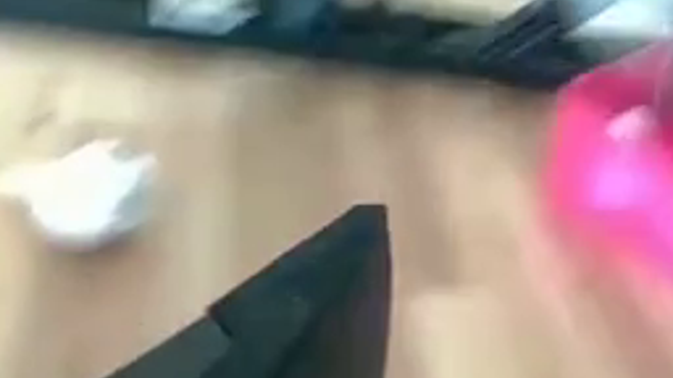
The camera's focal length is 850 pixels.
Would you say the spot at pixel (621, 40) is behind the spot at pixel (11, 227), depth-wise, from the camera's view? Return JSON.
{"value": true}
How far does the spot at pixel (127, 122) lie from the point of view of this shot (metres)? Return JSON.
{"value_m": 0.481}
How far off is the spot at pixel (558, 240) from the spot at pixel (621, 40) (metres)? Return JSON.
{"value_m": 0.265}
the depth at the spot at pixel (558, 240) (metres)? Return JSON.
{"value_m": 0.465}
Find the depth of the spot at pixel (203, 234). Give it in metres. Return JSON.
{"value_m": 0.421}
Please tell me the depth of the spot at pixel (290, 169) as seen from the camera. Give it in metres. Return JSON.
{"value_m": 0.473}
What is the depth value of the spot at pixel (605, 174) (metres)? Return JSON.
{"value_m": 0.453}
